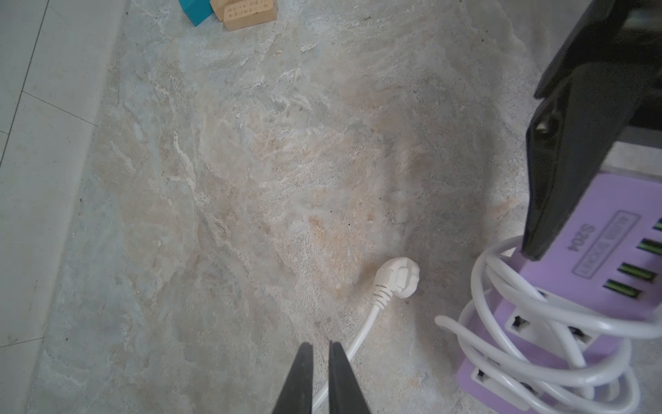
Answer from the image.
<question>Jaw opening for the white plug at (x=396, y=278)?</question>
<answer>That'd be about 4.6 cm.</answer>
